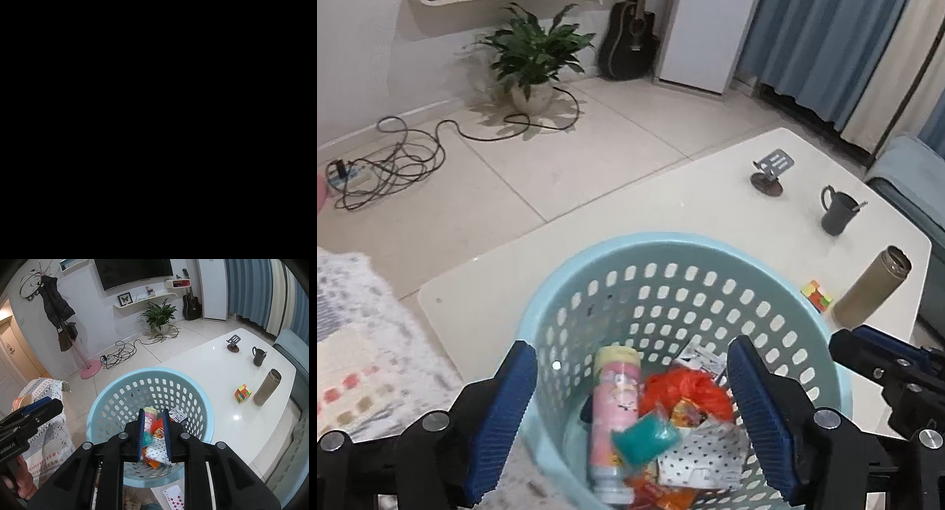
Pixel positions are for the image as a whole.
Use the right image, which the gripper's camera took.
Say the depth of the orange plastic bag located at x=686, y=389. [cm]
Looks like 36.5 centimetres.

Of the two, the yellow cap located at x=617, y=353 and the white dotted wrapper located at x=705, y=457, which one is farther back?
I think the yellow cap.

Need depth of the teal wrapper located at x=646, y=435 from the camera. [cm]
That's 30.3 centimetres.

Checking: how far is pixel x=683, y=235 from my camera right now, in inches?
Somewhere near 14.1 inches.

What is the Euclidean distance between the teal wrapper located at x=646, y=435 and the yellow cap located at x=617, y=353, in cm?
It comes to 11.3 centimetres.

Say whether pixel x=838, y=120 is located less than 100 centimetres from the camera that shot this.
No.

